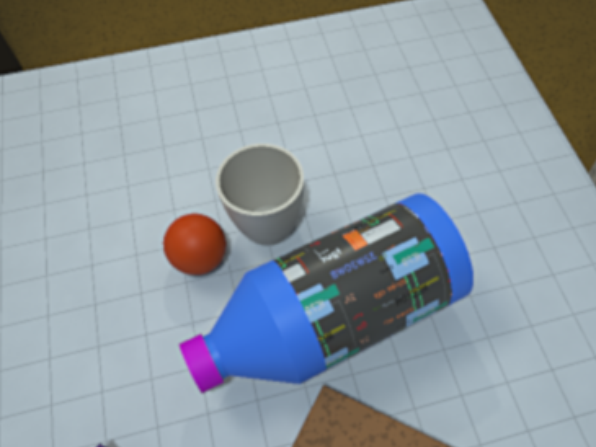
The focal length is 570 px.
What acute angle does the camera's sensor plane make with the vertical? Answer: around 58°
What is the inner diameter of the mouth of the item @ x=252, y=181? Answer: around 0.05 metres
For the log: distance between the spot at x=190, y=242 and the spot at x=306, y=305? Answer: around 0.10 metres
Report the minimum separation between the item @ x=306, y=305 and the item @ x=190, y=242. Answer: around 0.03 metres
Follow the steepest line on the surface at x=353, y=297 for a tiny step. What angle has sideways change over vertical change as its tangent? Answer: around 61°
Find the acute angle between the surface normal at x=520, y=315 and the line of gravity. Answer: around 0°
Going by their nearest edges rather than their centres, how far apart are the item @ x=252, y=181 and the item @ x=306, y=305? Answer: around 0.02 metres
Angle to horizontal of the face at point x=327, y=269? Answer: around 4°
